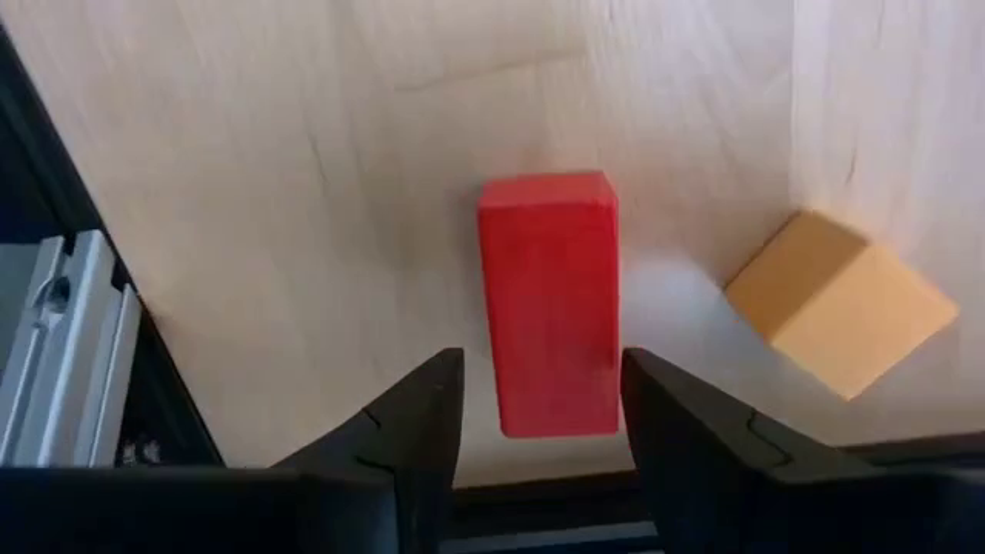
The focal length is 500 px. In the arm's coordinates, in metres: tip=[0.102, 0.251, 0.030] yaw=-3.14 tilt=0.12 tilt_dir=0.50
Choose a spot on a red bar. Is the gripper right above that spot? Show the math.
Red bar: at (550, 302)
Spot straight below the gripper: (544, 354)
Error right in the picture ≈ 0.001 m
Error up in the picture ≈ 0.013 m
Picture right, in the arm's axes = (cos(yaw), sin(yaw)) = (cos(-3.14), sin(-3.14)) = (-1.000, -0.002)
Picture up, in the arm's axes = (-sin(yaw), cos(yaw)) = (0.002, -1.000)
Move = error right · picture right + error up · picture up = 0.001 · (-1.000, -0.002) + 0.013 · (0.002, -1.000) = (-0.001, -0.013) m
New position = tip + move = (0.102, 0.251) + (-0.001, -0.013) = (0.101, 0.238) m
Distance to move = √((-0.001)² + (-0.013)²) = 0.013 m
Lined up (within 0.02 m)? 0.013 < 0.02, so yes
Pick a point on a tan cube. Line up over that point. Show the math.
Tan cube: at (841, 302)
Spot straight below the gripper: (544, 354)
Error right in the picture ≈ 0.060 m
Error up in the picture ≈ 0.016 m
Picture right, in the arm's axes = (cos(yaw), sin(yaw)) = (cos(-3.14), sin(-3.14)) = (-1.000, -0.002)
Picture up, in the arm's axes = (-sin(yaw), cos(yaw)) = (0.002, -1.000)
Move = error right · picture right + error up · picture up = 0.060 · (-1.000, -0.002) + 0.016 · (0.002, -1.000) = (-0.060, -0.016) m
New position = tip + move = (0.102, 0.251) + (-0.060, -0.016) = (0.042, 0.235) m
Distance to move = √((-0.060)² + (-0.016)²) = 0.062 m
Lined up already (within 0.02 m)? 0.062 ≥ 0.02, so no
